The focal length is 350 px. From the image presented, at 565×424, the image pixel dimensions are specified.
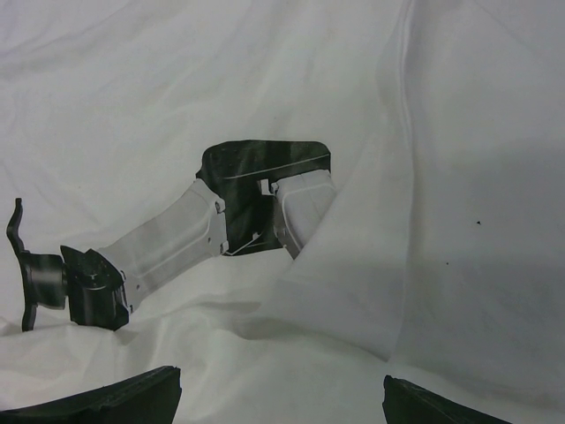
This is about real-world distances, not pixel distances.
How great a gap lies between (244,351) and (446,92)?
0.159 metres

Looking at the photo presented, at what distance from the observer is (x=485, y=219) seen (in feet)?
0.475

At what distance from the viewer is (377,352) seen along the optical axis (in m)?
0.161

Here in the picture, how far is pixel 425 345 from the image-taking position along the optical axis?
154mm

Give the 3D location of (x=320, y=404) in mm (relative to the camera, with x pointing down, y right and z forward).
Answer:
(97, 20, 173)

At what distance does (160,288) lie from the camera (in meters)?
0.203

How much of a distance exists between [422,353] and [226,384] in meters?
0.105

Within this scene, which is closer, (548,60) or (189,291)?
(548,60)

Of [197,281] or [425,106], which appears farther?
[197,281]

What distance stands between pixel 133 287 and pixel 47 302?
78 millimetres

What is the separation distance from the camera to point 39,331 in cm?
23.9

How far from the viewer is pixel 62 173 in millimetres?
224

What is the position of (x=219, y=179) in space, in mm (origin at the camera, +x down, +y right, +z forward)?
(-16, -32, 183)

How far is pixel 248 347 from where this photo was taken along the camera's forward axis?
7.25 inches

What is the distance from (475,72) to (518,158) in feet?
0.130

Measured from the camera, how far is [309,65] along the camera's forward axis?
16.6 cm

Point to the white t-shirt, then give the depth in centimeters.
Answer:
(477,132), 14.4 centimeters

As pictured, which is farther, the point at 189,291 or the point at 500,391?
the point at 189,291
